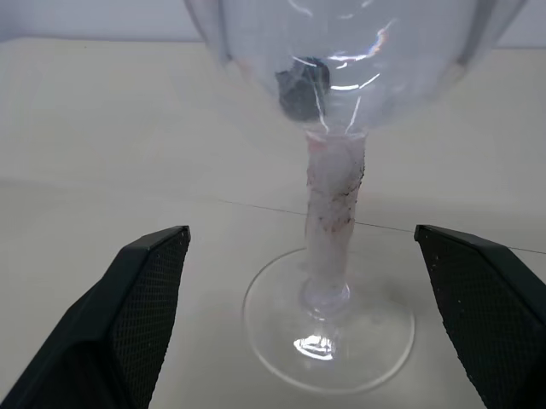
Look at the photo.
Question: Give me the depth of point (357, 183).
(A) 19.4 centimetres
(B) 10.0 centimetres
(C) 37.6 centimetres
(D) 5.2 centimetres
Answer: B

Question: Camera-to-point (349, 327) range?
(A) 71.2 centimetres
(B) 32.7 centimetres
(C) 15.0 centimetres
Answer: C

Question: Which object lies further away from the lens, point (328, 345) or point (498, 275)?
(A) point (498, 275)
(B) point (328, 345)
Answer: B

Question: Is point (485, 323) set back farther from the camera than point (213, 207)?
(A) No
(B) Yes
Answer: A

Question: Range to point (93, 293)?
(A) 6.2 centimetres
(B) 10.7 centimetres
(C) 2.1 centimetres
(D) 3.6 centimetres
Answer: A

